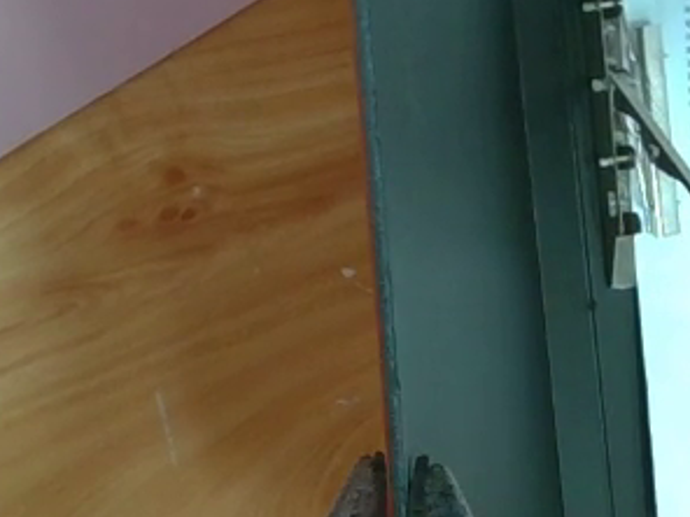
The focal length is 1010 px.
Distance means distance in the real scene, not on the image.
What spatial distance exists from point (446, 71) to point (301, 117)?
44 mm

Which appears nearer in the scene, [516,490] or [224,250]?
[224,250]

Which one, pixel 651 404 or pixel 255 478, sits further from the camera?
pixel 651 404

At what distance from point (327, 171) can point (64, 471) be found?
0.12 meters

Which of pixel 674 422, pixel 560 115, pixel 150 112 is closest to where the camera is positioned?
pixel 150 112

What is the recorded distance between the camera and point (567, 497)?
1.101 ft

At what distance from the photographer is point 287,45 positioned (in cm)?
29.6

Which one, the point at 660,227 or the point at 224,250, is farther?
the point at 660,227

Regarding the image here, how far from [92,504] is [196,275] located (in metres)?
0.07

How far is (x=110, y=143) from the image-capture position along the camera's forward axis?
0.28m

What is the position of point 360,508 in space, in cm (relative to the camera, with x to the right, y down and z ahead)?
(0.2, 3.0, 11.9)

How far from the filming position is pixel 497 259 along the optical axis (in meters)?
0.31

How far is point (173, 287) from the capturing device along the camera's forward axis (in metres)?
0.29

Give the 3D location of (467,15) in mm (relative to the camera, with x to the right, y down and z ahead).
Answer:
(36, -70, 299)

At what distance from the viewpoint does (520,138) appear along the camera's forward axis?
318 mm

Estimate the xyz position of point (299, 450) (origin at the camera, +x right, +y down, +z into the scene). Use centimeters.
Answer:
(-1.4, 5.9, 30.7)

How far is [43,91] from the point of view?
277mm

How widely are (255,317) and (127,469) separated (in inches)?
2.25

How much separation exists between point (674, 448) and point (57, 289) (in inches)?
8.45

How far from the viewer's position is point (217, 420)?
0.977 ft

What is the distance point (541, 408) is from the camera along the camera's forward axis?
12.98 inches

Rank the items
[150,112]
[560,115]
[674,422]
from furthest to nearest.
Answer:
[674,422], [560,115], [150,112]

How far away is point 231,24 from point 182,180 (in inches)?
1.79
